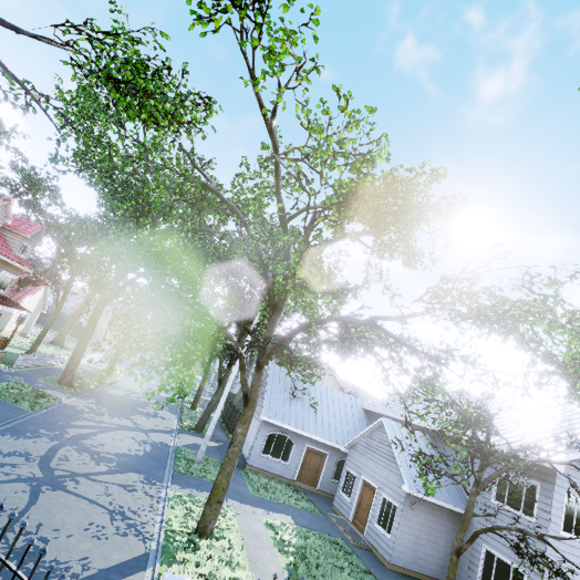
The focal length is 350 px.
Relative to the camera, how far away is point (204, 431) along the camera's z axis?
2825 cm

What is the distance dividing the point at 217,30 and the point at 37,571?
11.7 metres

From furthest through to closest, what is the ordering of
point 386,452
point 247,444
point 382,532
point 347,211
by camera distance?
point 247,444
point 386,452
point 382,532
point 347,211

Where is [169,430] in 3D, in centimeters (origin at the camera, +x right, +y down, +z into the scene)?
(-837, 972, 2493)

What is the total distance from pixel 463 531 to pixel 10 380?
23594mm

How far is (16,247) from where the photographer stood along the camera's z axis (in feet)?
79.2

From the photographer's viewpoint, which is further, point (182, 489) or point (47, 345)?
point (47, 345)

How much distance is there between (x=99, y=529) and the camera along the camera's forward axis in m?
9.99

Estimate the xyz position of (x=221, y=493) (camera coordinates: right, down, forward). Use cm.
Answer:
(-227, 676, 1204)

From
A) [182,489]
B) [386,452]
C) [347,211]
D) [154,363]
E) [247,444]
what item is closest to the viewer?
[347,211]

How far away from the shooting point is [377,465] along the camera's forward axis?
18.4 meters

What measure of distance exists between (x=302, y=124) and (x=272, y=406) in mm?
18993

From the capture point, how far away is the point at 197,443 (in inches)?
941

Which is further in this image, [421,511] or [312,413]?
[312,413]

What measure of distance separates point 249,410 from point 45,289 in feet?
125

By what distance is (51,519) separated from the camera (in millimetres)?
9533

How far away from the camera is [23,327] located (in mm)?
38925

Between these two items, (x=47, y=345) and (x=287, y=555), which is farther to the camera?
(x=47, y=345)

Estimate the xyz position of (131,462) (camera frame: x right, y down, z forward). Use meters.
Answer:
(-7.07, 7.64, 15.95)

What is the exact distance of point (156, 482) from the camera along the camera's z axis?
14950mm

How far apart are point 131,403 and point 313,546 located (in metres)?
19.6

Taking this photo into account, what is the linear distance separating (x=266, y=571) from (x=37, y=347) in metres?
27.3

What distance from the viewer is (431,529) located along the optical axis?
15.7 m
